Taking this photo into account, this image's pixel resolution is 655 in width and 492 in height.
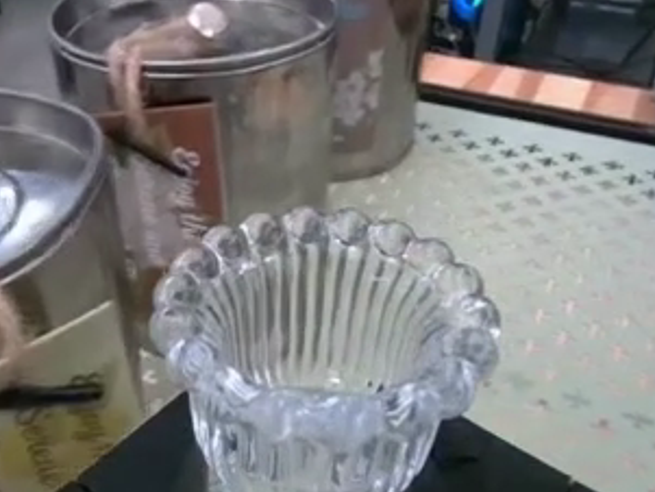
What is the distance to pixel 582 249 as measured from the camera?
260 millimetres

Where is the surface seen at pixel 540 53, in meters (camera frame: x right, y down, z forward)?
(0.537, -0.489, 1.932)

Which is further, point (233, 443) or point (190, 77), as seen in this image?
point (190, 77)

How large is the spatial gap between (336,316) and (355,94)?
0.586ft

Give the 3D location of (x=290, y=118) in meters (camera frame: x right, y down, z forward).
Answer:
(-0.009, -0.030, 0.171)

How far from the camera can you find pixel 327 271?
10.0cm

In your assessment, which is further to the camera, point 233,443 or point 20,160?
point 20,160

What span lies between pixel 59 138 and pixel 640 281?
7.74 inches

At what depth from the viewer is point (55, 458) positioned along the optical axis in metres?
0.101

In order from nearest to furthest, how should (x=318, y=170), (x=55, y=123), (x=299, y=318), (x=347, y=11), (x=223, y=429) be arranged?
(x=223, y=429) → (x=299, y=318) → (x=55, y=123) → (x=318, y=170) → (x=347, y=11)

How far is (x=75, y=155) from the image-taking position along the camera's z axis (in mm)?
123

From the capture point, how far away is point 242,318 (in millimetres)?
98

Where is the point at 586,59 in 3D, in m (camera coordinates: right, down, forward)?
(0.637, -0.459, 1.894)

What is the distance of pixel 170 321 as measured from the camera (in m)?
0.082

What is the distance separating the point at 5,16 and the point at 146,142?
3793mm

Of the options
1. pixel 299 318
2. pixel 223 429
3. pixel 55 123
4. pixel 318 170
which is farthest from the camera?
pixel 318 170

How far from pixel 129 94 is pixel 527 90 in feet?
1.751

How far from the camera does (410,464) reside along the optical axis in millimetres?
90

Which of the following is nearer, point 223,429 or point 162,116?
point 223,429

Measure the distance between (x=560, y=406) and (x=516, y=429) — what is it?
0.016m

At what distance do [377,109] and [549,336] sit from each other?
0.108 m

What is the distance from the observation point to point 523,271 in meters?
0.248

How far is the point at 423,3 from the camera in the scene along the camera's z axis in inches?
10.61
